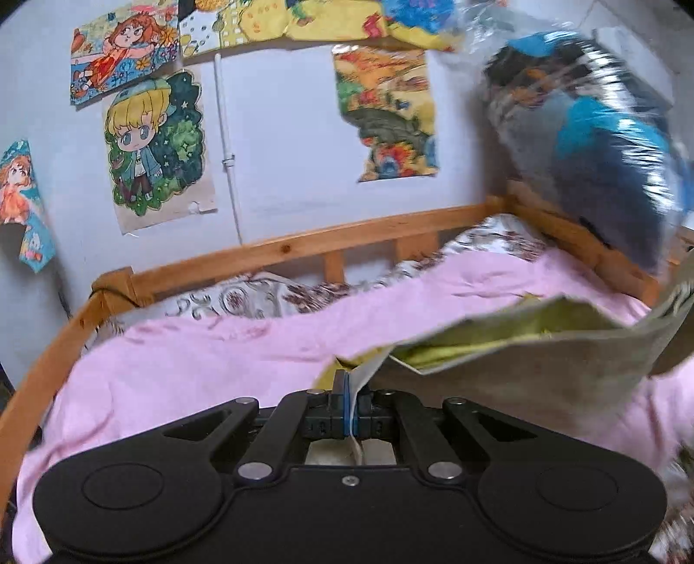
Of the wooden headboard rail @ 303,247 and the pink sheet @ 208,352, which one is farther from the camera? wooden headboard rail
The patterned pillow @ 243,299 and the spot at pixel 385,183: which is further from the camera? spot at pixel 385,183
Depth estimate for the spot at pixel 495,235, please. In meters, please. Leave out the unit. 0.721
Order the spot at pixel 126,292 and the spot at pixel 173,404 by distance to the camera: which is closest? spot at pixel 173,404
Depth estimate for the spot at pixel 306,88, please. In meters, please. Leave out the unit. 0.645
Find the depth of the spot at pixel 161,221. In meters, please. Leave out the unit. 0.660
